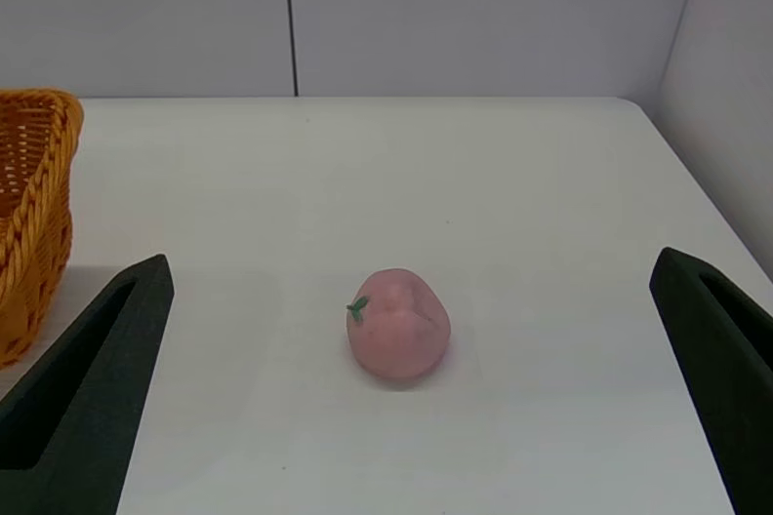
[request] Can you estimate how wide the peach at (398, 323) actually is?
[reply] 7.8 cm
